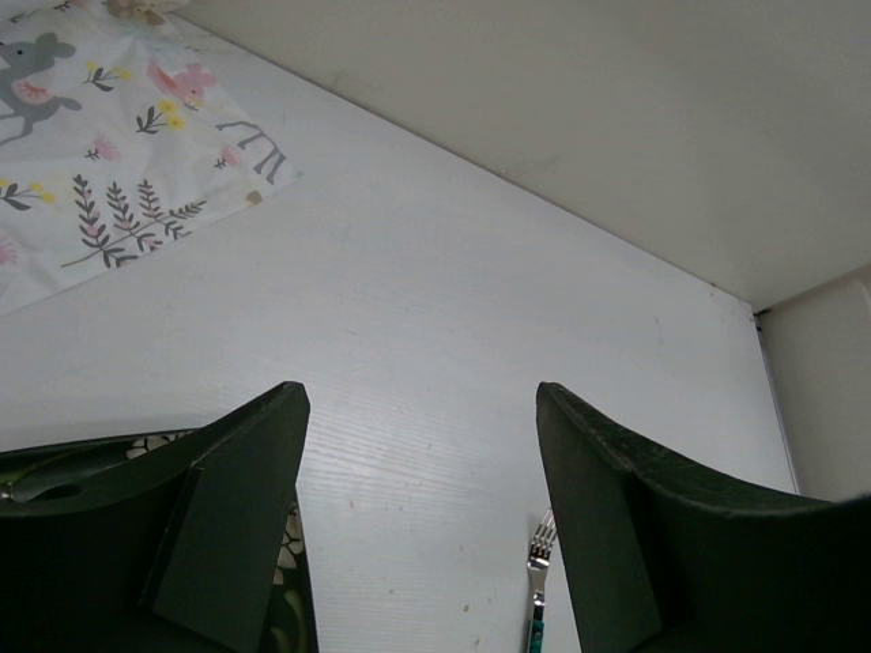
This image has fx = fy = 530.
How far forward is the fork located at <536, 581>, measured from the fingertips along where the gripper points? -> About 0.046 metres.
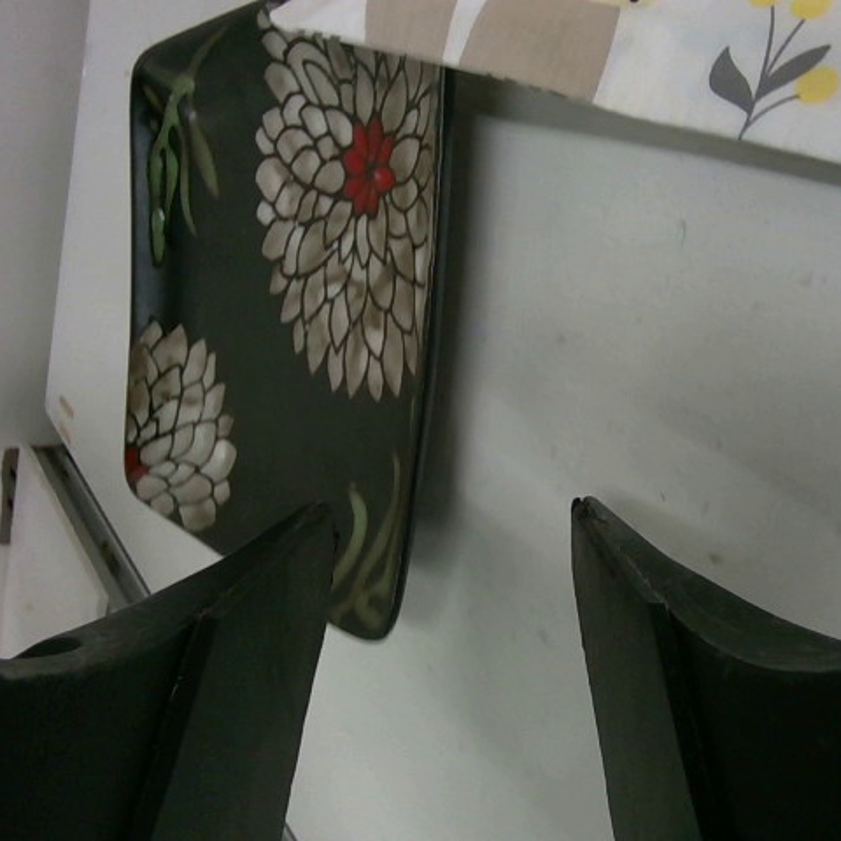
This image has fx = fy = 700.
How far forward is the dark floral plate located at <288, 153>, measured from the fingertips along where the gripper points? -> About 0.147 metres.
